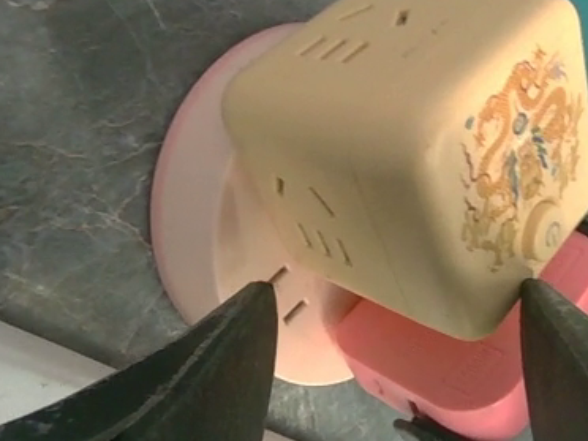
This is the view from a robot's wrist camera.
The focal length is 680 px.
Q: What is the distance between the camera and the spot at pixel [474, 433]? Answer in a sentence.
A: The camera sees the spot at pixel [474, 433] at a depth of 15.4 centimetres.
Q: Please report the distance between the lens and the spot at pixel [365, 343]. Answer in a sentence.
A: The spot at pixel [365, 343] has a depth from the camera of 17.9 centimetres.
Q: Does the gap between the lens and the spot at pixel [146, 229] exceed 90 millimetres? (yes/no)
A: yes
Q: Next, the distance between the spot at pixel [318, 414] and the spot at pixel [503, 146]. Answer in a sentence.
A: Taking depth into account, the spot at pixel [318, 414] and the spot at pixel [503, 146] are 15.0 centimetres apart.
